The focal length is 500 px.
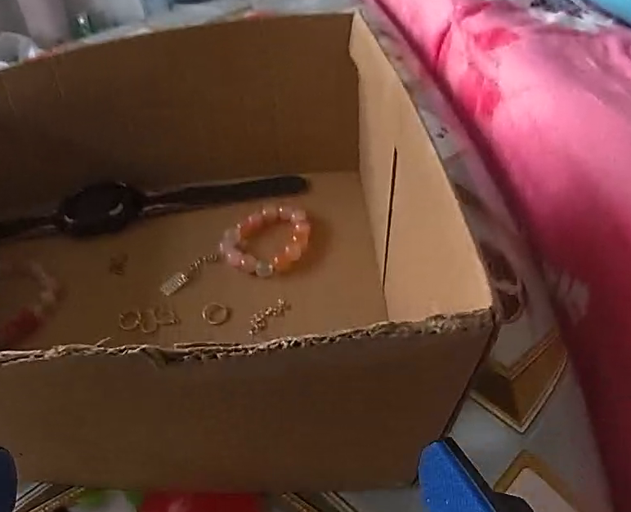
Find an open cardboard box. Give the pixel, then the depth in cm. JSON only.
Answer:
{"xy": [207, 411], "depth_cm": 13.2}

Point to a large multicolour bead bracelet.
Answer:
(2, 301)

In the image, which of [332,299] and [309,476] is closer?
[309,476]

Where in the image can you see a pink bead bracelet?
[271,242]

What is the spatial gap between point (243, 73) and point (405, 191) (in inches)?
5.52

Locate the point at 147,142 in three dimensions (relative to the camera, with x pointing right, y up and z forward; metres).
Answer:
(-0.107, 0.076, 0.309)

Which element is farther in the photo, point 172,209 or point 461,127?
point 461,127

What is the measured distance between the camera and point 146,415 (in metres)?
0.133

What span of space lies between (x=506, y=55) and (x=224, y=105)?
0.923ft

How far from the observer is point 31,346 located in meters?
0.240

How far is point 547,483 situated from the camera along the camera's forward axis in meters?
0.186

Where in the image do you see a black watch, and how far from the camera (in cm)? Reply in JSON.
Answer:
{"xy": [100, 207], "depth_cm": 30.0}

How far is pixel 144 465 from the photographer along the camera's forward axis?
6.47 inches

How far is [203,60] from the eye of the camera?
0.276 meters

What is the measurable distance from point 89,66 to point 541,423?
1.030 ft

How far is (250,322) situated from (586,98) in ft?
1.030

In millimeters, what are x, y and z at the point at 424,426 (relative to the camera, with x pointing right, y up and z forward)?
(35, -51, 146)

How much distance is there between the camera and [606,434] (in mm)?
243

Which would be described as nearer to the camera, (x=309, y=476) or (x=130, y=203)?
(x=309, y=476)

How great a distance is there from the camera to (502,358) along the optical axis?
0.232 metres

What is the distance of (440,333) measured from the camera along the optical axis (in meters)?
0.111
